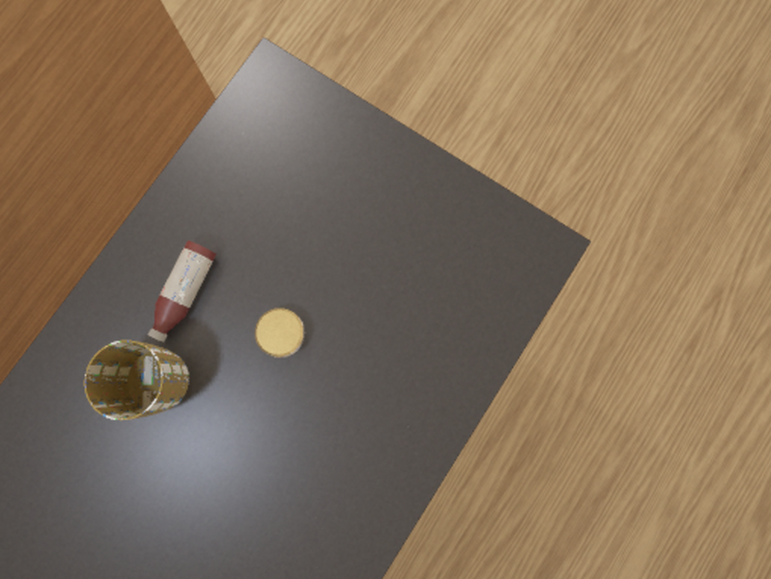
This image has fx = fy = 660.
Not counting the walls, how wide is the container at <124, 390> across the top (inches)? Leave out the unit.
5
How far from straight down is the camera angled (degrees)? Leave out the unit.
8
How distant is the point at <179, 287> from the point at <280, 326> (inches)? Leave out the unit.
7
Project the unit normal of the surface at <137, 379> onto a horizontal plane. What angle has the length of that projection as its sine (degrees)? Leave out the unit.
1
